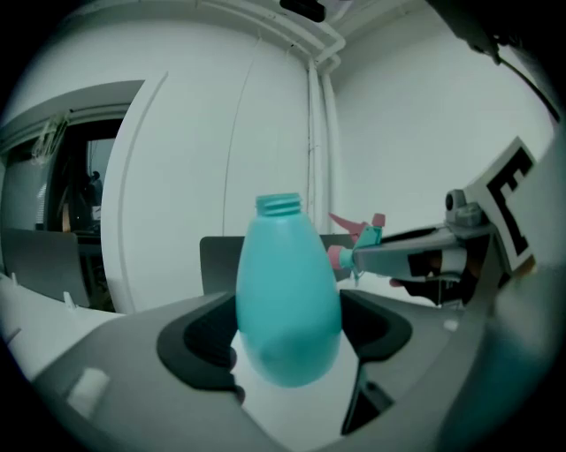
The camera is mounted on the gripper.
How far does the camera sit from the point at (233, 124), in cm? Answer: 56.7 cm
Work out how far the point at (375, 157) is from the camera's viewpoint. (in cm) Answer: 76.5 cm
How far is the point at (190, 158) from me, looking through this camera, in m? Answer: 0.480 m
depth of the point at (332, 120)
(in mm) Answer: 895 mm
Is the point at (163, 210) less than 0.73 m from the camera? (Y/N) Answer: Y
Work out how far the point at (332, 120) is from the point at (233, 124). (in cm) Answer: 81.1 cm
